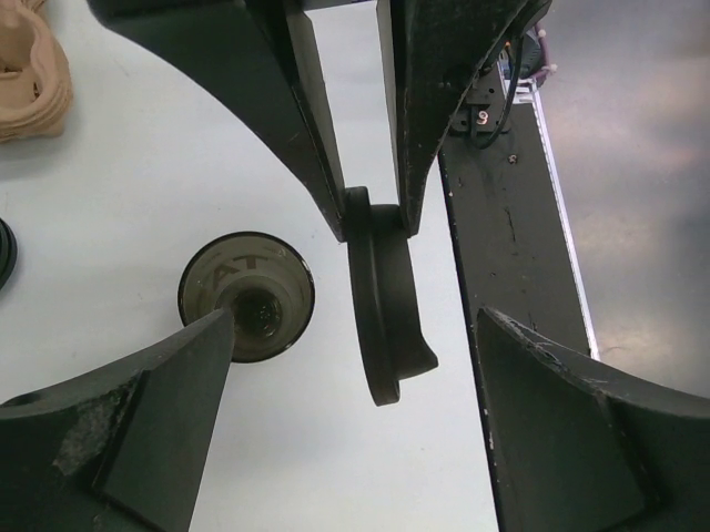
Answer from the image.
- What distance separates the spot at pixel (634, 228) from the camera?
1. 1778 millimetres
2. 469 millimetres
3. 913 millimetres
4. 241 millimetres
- 2
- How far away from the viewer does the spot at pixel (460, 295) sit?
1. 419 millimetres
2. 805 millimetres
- 1
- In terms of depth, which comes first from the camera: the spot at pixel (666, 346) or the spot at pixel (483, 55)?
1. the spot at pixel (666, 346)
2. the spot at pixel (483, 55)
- 2
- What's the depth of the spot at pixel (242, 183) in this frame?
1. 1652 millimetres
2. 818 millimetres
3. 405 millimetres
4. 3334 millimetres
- 3
